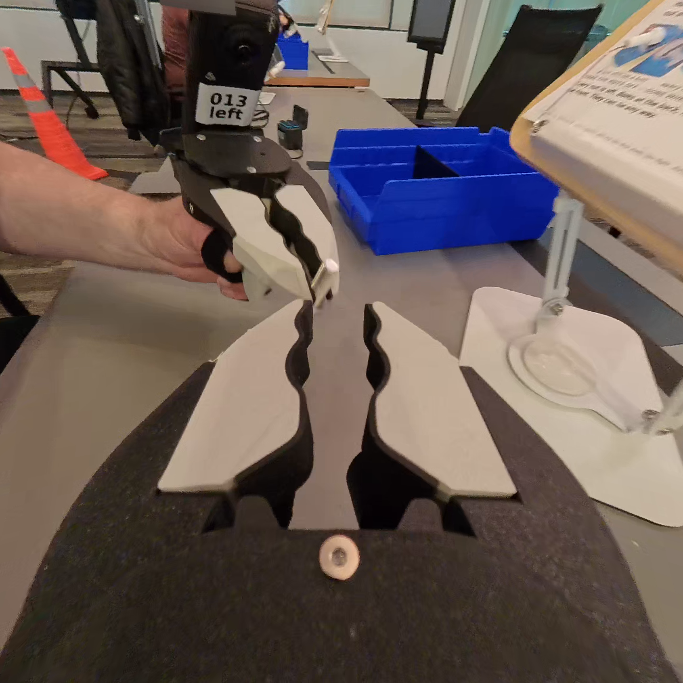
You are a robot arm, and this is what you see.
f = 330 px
Q: So how far away from us is the orange cone seen at (x=50, y=122) in this picture? Measure in centimeters. Number only.
A: 198.0
Q: So how far away from us is the spot at (x=312, y=32) in this picture? Measure in centimeters. Number only.
A: 374.1
Q: So how far away from us is the spot at (x=162, y=470) in this picture? Measure in centimeters. Number only.
A: 6.4
Q: So how far away from us is the spot at (x=355, y=553) in this picture? Measure in centimeters. Number only.
A: 5.1
Q: So how far away from us is the spot at (x=105, y=478) in this picture? Measure in centimeters. Number only.
A: 6.3
